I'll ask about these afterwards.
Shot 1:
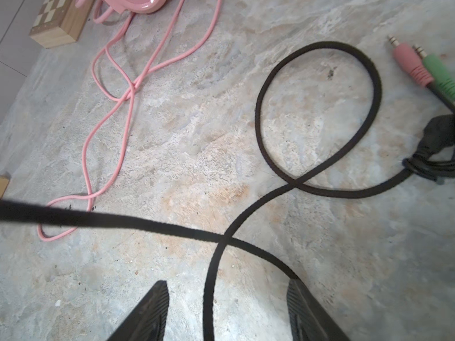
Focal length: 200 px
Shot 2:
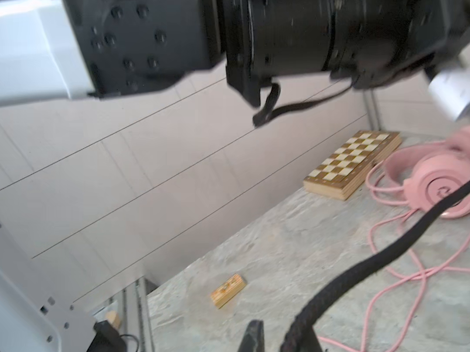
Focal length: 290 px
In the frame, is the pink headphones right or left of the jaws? Right
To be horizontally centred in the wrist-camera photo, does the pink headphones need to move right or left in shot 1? Right
